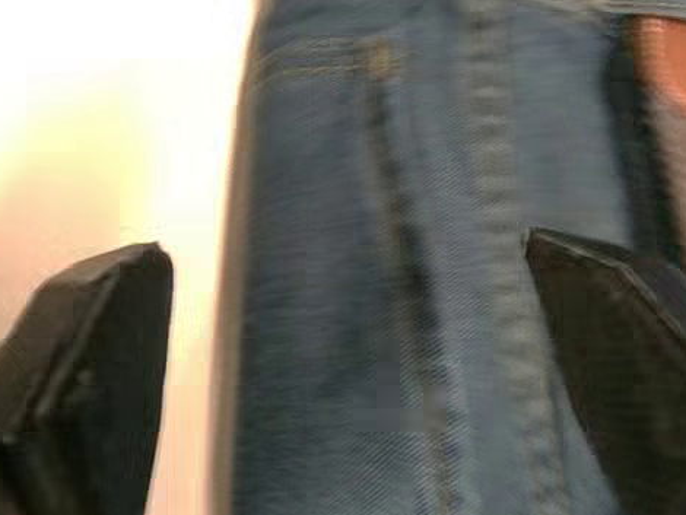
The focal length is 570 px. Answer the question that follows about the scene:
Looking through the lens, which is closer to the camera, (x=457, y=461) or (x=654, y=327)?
(x=654, y=327)

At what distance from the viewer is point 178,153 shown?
0.161 m

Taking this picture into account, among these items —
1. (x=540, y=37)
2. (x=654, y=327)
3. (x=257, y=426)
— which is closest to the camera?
(x=654, y=327)

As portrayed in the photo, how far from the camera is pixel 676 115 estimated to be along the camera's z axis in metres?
0.193

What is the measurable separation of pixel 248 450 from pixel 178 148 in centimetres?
8.5

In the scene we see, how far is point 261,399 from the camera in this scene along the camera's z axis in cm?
15.2

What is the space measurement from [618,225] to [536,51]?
64 millimetres

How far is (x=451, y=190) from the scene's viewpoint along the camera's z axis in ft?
0.570

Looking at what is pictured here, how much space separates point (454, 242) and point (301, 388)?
0.061 metres

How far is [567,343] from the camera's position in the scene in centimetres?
9.0

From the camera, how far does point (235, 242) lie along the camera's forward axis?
16.0cm

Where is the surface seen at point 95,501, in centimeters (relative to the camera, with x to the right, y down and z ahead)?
(-2.8, 2.7, 6.4)

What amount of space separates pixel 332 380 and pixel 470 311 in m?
0.044

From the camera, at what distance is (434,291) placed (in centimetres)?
16.6

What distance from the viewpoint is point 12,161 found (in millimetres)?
146

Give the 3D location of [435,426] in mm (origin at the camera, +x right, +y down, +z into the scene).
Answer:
(25, 45, 158)

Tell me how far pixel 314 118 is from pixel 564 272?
0.337 feet

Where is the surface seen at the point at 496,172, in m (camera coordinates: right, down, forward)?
(0.048, -0.026, 0.180)

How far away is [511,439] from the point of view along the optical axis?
0.163 metres

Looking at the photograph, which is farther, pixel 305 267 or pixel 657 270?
pixel 305 267

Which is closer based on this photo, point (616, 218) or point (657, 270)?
point (657, 270)

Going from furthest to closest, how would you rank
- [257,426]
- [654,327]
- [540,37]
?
[540,37] → [257,426] → [654,327]

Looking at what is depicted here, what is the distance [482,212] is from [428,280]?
0.028 m
